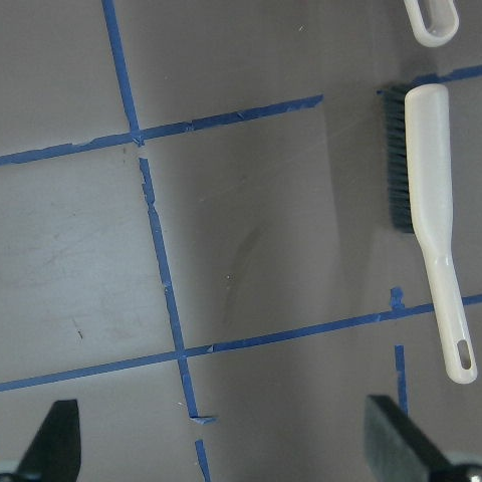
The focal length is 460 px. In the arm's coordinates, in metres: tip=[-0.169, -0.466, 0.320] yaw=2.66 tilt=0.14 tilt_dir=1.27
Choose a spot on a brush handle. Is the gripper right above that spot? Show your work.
Brush handle: at (426, 100)
Where the gripper would land: (186, 221)
Offset right in the image ~ 0.212 m
Offset up in the image ~ 0.115 m
Image right, in the arm's axes = (cos(yaw), sin(yaw)) = (cos(2.66), sin(2.66)) = (-0.886, 0.463)
Image up, in the arm's axes = (-sin(yaw), cos(yaw)) = (-0.463, -0.886)
Move = offset right * image right + offset up * image up = 0.212 * (-0.886, 0.463) + 0.115 * (-0.463, -0.886) = (-0.241, -0.004) m
Goal = tip + move = (-0.169, -0.466) + (-0.241, -0.004) = (-0.410, -0.470) m
Distance to move = sqrt((-0.241)**2 + (-0.004)**2) = 0.241 m
Lined up (within 0.02 m)? 0.241 >= 0.02, so no
